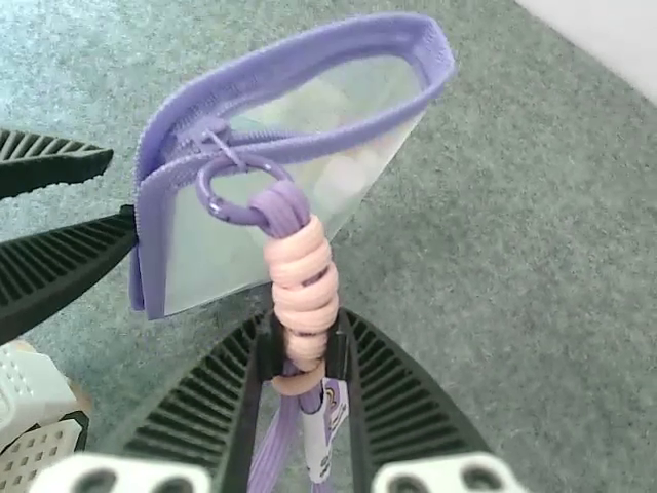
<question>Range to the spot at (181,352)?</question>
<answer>Close to 327mm.</answer>
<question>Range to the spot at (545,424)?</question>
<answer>Close to 333mm.</answer>
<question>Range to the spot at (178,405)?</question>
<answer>Close to 90mm.</answer>
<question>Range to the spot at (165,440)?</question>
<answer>Close to 82mm.</answer>
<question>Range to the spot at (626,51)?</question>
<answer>Close to 409mm.</answer>
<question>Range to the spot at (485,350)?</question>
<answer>Close to 345mm.</answer>
